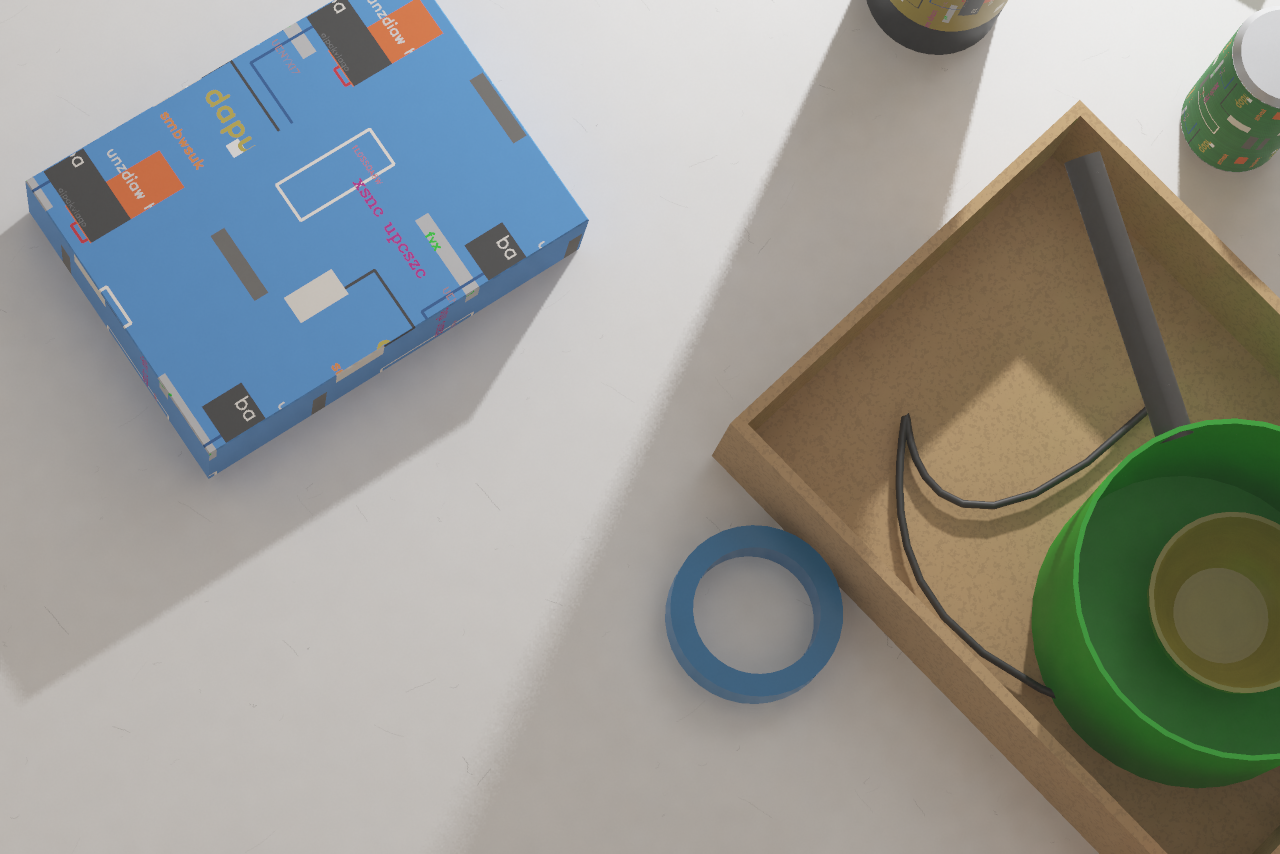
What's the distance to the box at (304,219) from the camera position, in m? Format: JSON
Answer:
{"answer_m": 2.06}
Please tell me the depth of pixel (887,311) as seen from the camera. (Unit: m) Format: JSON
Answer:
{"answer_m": 2.15}
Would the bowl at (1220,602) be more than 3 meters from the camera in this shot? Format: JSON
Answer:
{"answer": false}
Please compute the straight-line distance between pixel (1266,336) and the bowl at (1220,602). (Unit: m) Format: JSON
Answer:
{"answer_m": 0.16}
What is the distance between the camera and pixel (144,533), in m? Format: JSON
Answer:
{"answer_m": 2.06}
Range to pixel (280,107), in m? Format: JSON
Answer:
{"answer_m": 2.08}
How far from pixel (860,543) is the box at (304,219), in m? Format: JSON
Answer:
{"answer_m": 0.38}
